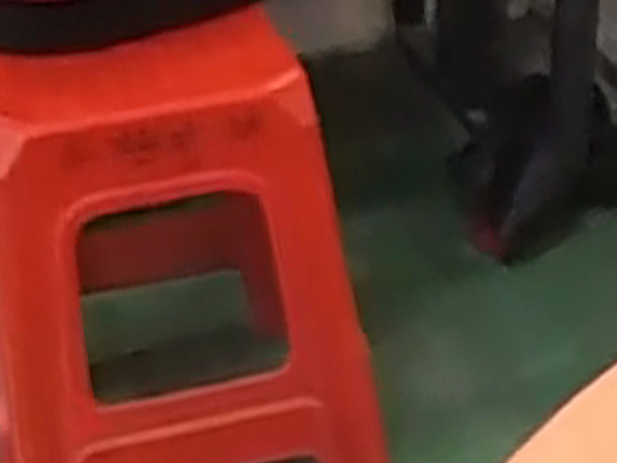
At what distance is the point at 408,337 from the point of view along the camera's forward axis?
1.72 meters

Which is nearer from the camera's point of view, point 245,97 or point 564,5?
point 245,97

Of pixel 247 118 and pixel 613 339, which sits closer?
pixel 247 118

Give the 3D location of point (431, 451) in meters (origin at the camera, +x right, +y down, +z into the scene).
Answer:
(0.140, 0.249, 1.621)

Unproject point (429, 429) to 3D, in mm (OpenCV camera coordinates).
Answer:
(143, 234, 1685)

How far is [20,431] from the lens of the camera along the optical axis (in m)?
1.31

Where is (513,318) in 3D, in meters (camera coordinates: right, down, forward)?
(0.257, 0.109, 1.792)

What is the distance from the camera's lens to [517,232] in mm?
1888

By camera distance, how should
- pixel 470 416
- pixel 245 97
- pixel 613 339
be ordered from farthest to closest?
pixel 613 339, pixel 470 416, pixel 245 97

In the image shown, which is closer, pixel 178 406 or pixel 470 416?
pixel 178 406

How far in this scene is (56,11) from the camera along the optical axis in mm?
1255

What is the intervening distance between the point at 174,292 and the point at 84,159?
51.0 cm

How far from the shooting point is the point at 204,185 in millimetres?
1247

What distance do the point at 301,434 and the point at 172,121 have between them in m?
0.34

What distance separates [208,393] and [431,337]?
0.47 meters

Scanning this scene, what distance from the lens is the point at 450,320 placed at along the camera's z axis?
5.733 feet

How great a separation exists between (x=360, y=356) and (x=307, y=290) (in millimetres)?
113

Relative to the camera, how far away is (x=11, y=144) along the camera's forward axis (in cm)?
118.9

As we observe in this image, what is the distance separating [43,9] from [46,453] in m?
0.40

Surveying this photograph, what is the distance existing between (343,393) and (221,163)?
0.29m

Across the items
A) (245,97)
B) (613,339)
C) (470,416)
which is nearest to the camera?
(245,97)

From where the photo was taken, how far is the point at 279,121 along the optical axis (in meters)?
1.25

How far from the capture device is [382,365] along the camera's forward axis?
1703 mm
